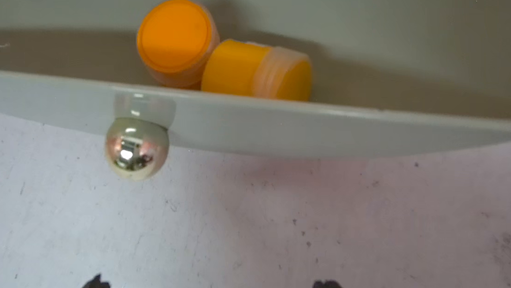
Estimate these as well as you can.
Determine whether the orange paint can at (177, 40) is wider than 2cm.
yes
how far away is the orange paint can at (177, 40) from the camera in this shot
12.1cm
